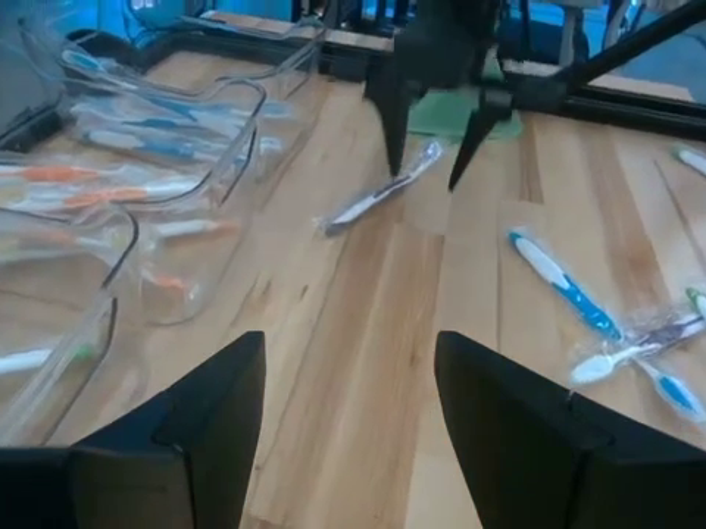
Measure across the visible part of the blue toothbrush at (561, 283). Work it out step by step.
True size ≈ 12.1 cm
Opposite edges: (509, 231), (618, 340)
Size in the image = √((618 - 509)² + (340 - 231)²) = 154 px
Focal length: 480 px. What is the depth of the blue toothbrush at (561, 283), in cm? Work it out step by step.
Depth = focal length × true size / size in the image = 480 × 12.1 / 154 = 37.7 cm
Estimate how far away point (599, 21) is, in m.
1.995
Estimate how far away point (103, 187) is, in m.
0.370
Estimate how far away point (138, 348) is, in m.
0.302
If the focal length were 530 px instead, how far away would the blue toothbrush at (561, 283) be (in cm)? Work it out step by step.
Depth = focal length × true size / size in the image = 530 × 12.1 / 154 = 41.6 cm
